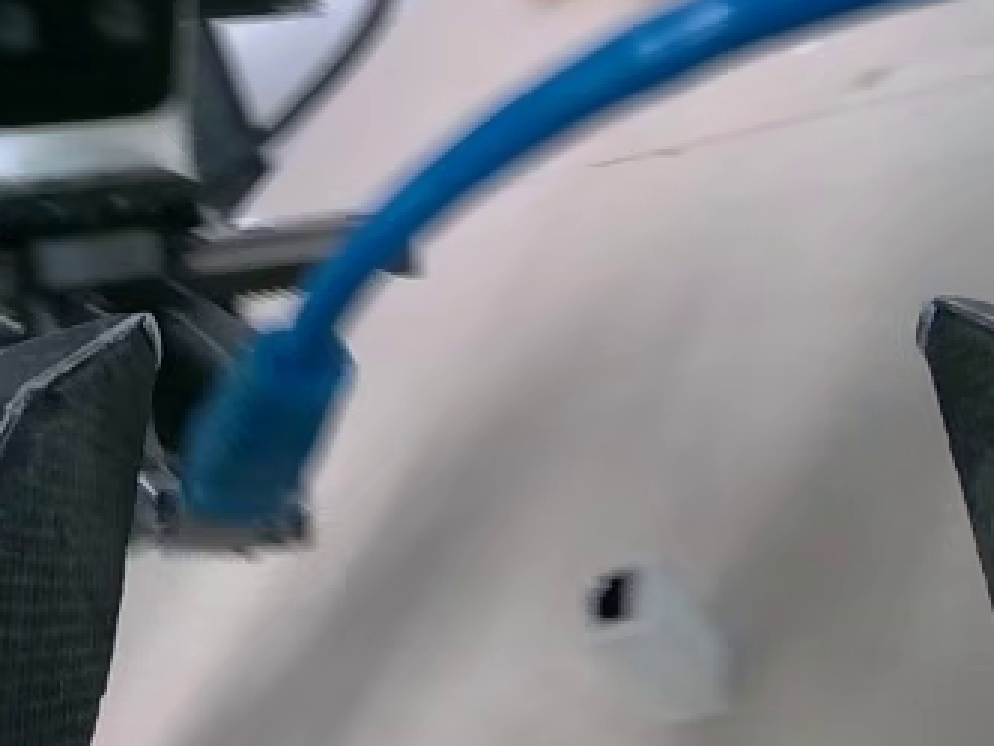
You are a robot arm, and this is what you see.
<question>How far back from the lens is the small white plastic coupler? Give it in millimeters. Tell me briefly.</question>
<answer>The camera is 237 mm from the small white plastic coupler.</answer>
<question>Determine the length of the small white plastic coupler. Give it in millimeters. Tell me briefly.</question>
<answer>Maybe 36 mm.</answer>
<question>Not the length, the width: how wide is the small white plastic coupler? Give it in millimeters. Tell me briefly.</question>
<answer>22 mm</answer>
